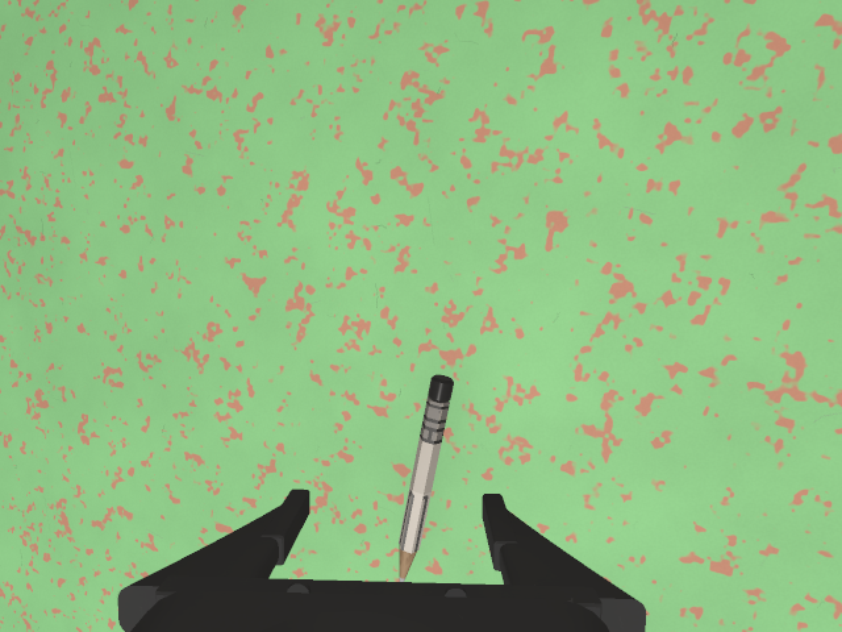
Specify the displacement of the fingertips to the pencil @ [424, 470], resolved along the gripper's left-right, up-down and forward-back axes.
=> 0.010 metres right, then 0.007 metres up, then 0.011 metres forward
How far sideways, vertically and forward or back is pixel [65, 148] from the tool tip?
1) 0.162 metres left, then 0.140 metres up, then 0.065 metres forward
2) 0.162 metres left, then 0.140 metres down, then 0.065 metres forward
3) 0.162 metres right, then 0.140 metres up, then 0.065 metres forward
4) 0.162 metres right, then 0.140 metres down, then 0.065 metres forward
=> 1
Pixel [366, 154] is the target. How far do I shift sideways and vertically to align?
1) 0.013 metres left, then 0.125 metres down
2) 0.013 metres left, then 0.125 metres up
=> 2
